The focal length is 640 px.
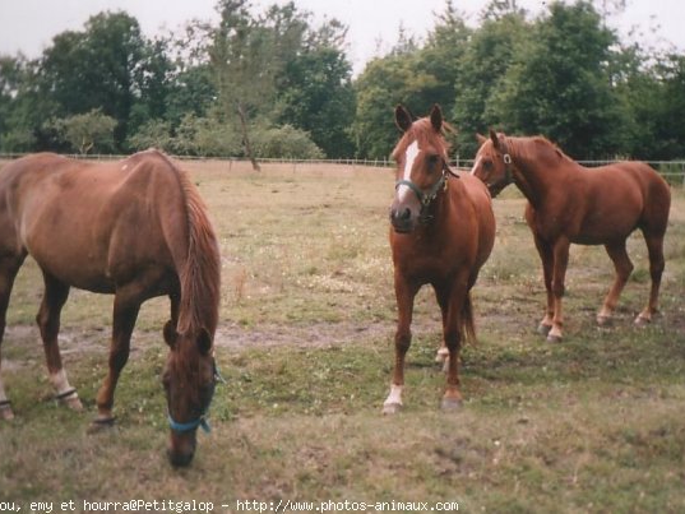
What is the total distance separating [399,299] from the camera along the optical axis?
209 inches

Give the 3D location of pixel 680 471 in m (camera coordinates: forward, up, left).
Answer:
(4.19, -1.40, -2.21)

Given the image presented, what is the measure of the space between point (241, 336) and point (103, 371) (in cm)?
164

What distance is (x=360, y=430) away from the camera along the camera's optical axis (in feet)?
15.0

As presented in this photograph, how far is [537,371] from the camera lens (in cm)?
618

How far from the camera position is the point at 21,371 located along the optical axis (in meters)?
5.13

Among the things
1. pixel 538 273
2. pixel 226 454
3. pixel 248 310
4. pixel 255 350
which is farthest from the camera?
pixel 538 273

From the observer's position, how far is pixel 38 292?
5926 mm

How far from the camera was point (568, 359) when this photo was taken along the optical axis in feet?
21.8

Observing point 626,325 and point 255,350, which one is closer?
point 255,350

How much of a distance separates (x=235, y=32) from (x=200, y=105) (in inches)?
35.1

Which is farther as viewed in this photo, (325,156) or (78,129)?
(325,156)

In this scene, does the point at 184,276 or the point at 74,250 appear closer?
the point at 184,276

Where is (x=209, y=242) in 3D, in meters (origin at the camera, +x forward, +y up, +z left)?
(3.97, 0.09, 0.83)

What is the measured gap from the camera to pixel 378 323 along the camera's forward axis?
761 centimetres

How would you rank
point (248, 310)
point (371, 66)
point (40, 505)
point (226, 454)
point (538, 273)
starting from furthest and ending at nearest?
point (371, 66) > point (538, 273) > point (248, 310) > point (226, 454) > point (40, 505)

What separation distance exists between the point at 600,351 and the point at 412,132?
3.58 metres

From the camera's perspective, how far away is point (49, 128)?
3.41 meters

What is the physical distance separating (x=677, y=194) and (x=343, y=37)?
734 inches

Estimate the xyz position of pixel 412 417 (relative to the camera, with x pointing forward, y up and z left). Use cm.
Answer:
(491, -123, -54)

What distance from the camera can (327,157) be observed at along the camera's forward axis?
43.6 ft

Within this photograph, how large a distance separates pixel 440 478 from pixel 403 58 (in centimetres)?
2654

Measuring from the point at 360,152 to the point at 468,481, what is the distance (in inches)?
440
